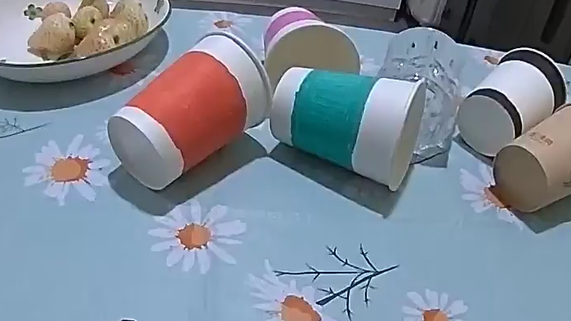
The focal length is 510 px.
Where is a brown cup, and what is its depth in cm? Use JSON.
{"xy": [567, 153], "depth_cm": 34.0}
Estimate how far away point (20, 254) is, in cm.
23.6
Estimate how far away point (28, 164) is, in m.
0.288
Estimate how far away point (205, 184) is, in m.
0.315
